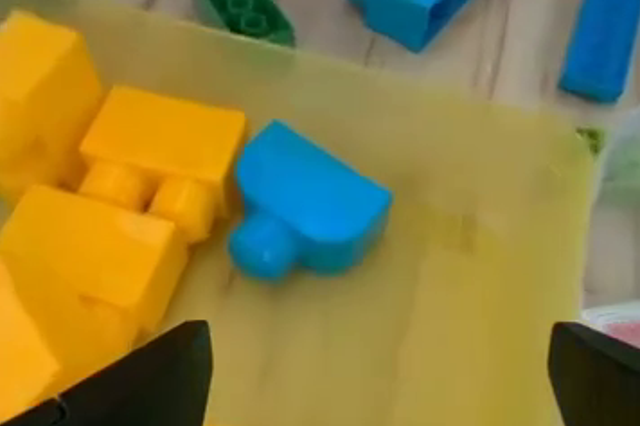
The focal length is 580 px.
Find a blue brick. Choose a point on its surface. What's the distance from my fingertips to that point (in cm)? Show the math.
Where the fingertips would meet: at (388, 348), depth ~ 11.0 cm
Blue brick: at (601, 51), depth ~ 31.4 cm
Ahead = object depth - fingertip depth = 31.4 - 11.0 = 20.4 cm
Right of the fingertips ~ 13.5 cm
Down from the fingertips ~ -12.5 cm
Total distance = sqrt(ahead**2 + right**2 + down**2) = sqrt(20.4**2 + 13.5**2 + (-12.5)**2) = 27.5 cm
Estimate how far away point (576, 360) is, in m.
0.10
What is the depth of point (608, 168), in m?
0.27
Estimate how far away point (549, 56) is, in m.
0.33
